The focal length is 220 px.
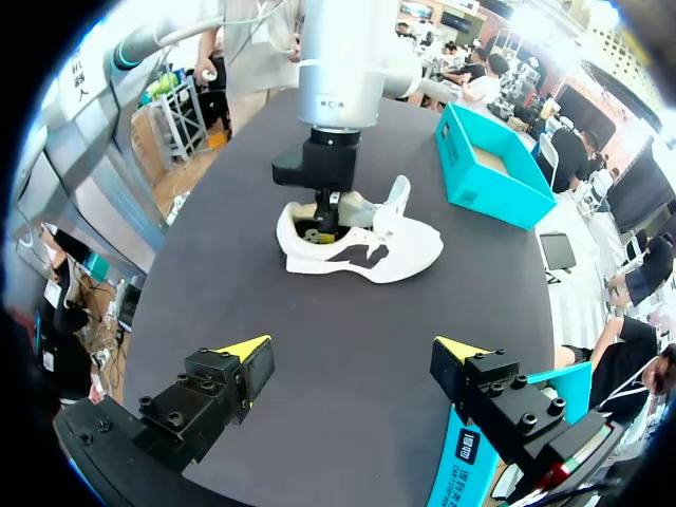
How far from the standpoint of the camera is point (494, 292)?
16.14 inches

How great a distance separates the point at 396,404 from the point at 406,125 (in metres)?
0.801

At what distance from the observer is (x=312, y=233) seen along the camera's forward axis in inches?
14.07

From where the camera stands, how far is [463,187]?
0.449m

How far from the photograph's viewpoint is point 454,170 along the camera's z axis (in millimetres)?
484

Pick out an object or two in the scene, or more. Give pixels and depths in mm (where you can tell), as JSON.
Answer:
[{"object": "raised tongue", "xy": [395, 195]}, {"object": "shoe", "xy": [392, 250], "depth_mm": 351}]

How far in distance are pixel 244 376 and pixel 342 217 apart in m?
0.288

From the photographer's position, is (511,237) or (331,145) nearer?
(331,145)

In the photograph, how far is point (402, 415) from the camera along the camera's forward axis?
0.951 feet

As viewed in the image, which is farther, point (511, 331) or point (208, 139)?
point (208, 139)

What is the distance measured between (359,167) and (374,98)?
335mm

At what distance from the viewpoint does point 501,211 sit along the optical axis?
483 mm

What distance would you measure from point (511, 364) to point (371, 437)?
1.053 feet

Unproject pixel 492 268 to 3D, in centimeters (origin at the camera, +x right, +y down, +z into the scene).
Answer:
(31.7, 2.0, 43.6)

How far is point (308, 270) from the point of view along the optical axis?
0.372 m

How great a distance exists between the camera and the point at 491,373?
6.1 centimetres

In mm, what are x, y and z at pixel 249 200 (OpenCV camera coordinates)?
(-227, -131, 440)

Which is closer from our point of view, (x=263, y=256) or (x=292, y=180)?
(x=292, y=180)
